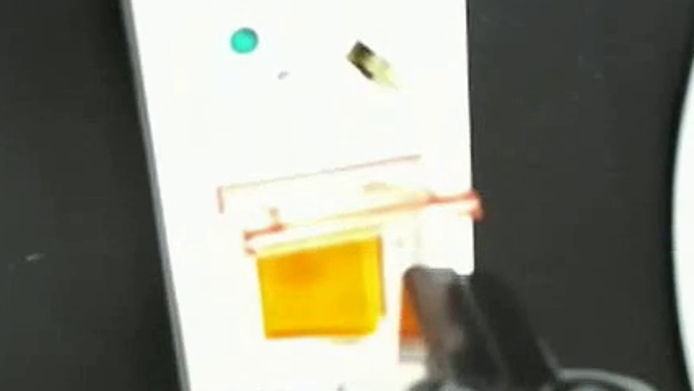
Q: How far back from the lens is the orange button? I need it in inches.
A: Around 7.5 inches.
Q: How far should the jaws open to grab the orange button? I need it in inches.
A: About 0.8 inches.
